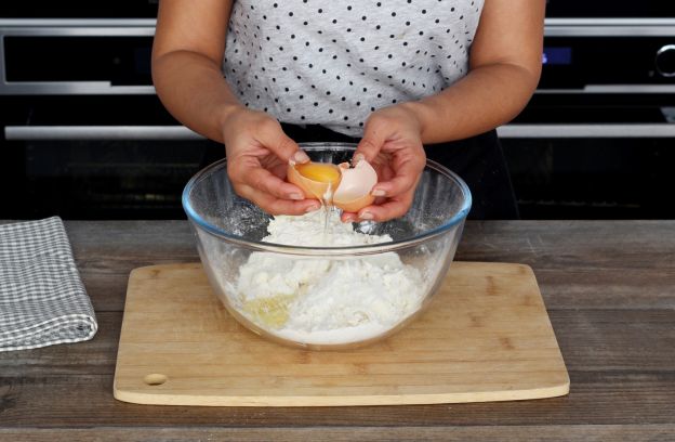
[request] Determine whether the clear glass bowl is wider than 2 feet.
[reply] No
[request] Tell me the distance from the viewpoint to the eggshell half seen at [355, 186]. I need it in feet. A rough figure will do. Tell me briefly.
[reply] The camera sees the eggshell half seen at [355, 186] at a depth of 4 feet.
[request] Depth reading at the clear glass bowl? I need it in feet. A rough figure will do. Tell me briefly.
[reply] The camera sees the clear glass bowl at a depth of 4 feet.
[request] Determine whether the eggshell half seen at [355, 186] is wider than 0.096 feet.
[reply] Yes
